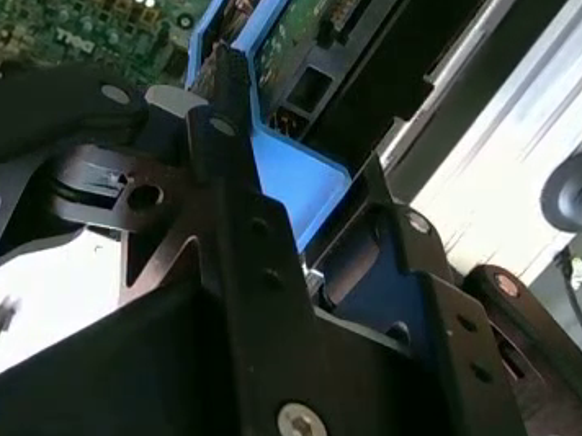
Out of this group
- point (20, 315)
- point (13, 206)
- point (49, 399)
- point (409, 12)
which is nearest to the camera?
point (49, 399)

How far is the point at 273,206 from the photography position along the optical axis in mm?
96

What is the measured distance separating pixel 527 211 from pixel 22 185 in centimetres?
54.1

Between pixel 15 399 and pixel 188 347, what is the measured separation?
2.1cm

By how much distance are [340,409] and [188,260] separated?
0.032 metres

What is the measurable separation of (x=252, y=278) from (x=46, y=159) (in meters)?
0.036

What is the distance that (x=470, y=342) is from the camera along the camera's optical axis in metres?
0.095

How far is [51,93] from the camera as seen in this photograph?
0.317 ft

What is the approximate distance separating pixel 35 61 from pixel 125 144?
366 mm

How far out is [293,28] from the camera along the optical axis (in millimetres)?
140

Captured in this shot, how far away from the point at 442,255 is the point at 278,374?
60mm

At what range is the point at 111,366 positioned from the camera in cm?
6.9

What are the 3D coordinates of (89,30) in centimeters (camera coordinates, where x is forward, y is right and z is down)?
(41.1, -13.4, -12.4)

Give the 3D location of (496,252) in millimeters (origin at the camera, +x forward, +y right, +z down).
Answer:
(597, 182, 29)

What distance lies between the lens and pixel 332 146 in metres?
0.134

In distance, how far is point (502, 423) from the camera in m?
0.084

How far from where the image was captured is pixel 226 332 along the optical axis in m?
0.073

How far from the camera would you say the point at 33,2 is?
0.402 meters

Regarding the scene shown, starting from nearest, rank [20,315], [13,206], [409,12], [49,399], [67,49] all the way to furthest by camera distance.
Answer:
[49,399], [13,206], [409,12], [67,49], [20,315]

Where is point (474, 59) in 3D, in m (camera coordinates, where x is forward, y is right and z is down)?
(0.299, 0.084, -0.073)

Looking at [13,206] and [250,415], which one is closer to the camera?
[250,415]

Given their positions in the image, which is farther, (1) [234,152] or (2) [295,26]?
(2) [295,26]

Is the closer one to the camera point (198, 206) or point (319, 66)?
point (198, 206)
